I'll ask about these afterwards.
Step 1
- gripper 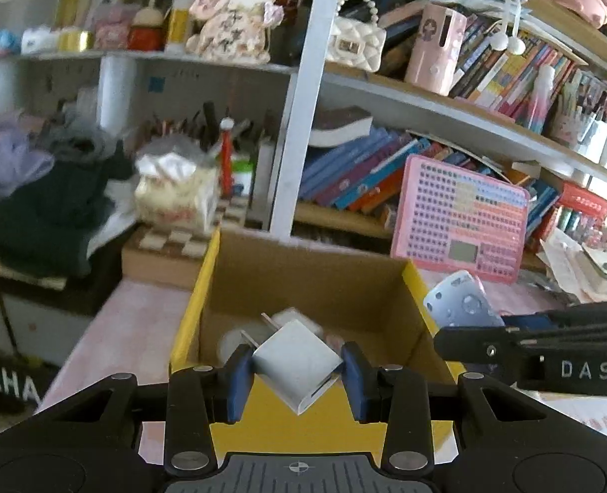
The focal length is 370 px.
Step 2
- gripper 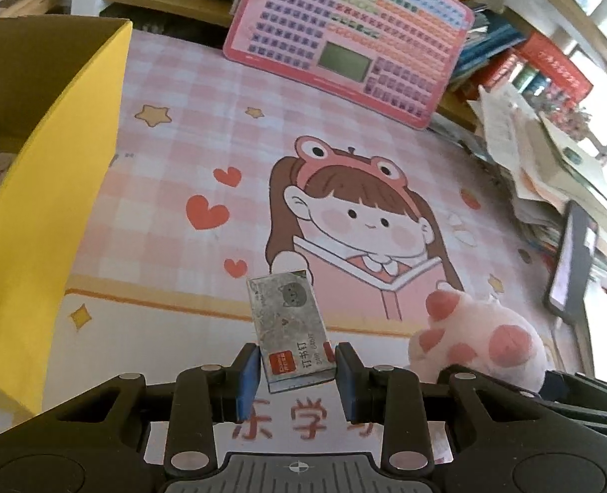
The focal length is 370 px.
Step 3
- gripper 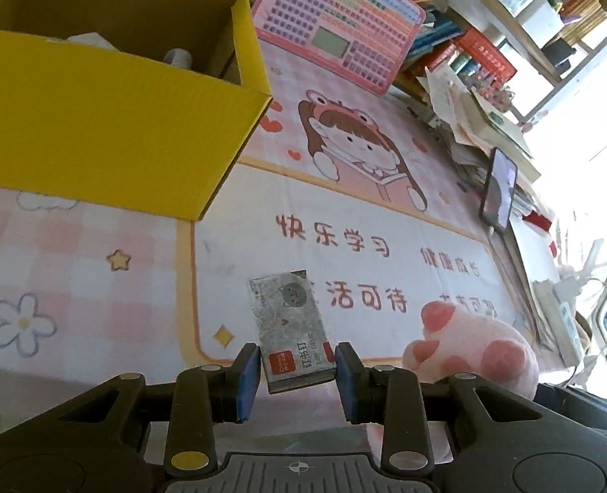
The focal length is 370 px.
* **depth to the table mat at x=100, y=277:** 21 centimeters
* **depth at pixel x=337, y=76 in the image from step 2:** 47 centimeters
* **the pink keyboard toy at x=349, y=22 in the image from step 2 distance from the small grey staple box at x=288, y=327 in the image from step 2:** 44 centimeters
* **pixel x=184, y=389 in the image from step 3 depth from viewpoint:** 8 centimeters
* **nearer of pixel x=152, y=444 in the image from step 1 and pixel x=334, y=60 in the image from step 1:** Pixel x=152, y=444 in the image from step 1
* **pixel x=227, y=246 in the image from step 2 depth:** 27 centimeters
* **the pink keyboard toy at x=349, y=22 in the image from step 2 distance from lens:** 43 centimeters
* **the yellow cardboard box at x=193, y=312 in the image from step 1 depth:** 28 centimeters
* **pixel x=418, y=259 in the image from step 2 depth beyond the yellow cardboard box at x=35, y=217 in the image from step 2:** 22 centimeters
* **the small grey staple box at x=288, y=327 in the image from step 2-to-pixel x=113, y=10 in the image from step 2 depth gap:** 26 centimeters
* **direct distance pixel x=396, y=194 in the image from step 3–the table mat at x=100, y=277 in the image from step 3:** 38 centimeters
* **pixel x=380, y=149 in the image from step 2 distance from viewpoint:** 45 centimeters
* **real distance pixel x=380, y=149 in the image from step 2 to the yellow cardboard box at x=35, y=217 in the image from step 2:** 40 centimeters
